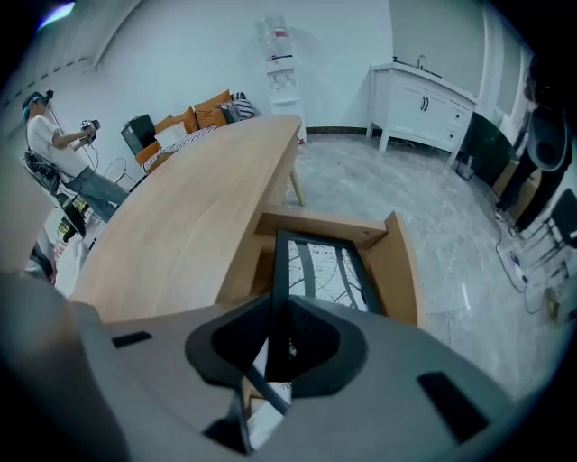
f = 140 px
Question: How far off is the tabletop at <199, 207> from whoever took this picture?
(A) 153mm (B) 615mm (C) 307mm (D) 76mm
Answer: A

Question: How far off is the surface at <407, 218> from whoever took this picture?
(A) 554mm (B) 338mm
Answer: A

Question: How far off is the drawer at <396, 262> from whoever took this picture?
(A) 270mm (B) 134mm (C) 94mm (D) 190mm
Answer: B

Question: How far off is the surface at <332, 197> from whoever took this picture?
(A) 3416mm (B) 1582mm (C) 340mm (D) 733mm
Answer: D

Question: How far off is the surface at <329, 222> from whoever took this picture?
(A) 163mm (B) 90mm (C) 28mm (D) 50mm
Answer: A

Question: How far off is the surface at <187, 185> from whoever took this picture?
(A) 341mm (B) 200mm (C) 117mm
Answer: B

